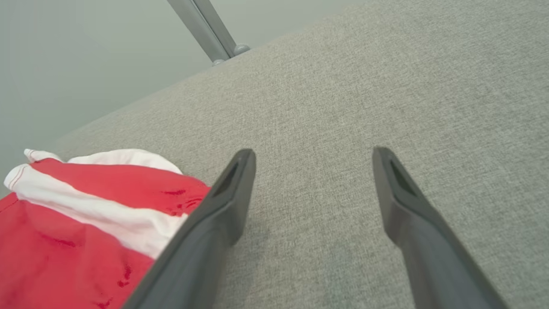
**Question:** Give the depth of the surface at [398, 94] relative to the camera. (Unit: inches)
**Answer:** 7.3

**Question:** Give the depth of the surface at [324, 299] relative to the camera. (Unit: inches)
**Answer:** 5.2

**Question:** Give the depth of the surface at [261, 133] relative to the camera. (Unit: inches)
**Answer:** 8.6

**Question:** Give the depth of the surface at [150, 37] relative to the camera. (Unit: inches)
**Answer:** 24.3

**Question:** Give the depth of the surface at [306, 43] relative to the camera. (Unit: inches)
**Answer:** 11.3

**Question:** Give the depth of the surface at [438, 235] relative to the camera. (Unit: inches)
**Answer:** 2.7

